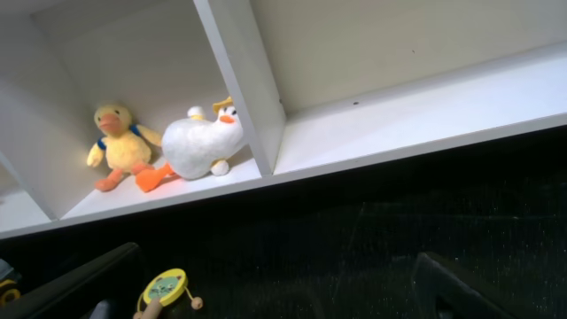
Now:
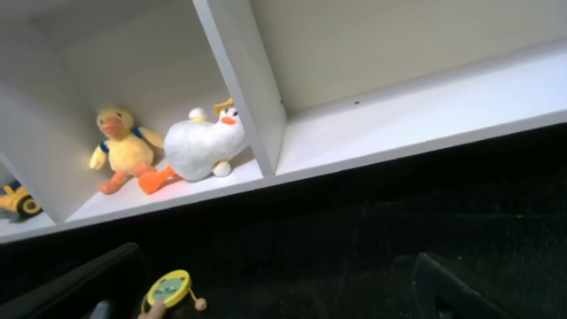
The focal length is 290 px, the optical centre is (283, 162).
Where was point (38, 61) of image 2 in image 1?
[35, 57]
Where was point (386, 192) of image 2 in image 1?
[384, 193]
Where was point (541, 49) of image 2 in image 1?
[539, 52]
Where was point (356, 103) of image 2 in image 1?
[355, 103]
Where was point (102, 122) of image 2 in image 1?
[99, 119]
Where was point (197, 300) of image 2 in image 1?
[193, 299]
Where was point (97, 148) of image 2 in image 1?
[95, 145]
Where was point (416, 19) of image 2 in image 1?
[416, 20]
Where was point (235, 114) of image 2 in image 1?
[233, 113]
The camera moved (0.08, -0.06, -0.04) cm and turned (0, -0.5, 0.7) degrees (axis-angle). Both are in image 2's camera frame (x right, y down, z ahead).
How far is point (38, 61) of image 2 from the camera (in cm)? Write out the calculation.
In image 1: (35, 57)
Lens distortion: small
Corrected for the turn = (35, 57) rotated by (0, 0.5, -0.7) degrees = (38, 61)
Parallax in x = 38 - 38 = 0 px, too small to triangulate
Depth by eye ≈ 43.1 cm
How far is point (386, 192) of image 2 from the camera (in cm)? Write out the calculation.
In image 1: (384, 193)
Lens distortion: small
Corrected for the turn = (384, 193) rotated by (0, 0.5, -0.7) degrees = (387, 192)
Parallax in x = 387 - 386 = 1 px, too small to triangulate
Depth by eye ≈ 36.8 cm
